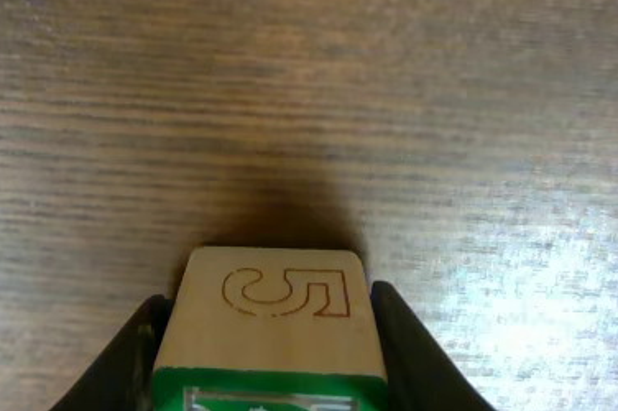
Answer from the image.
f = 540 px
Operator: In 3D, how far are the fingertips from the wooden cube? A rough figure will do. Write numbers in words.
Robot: one inch
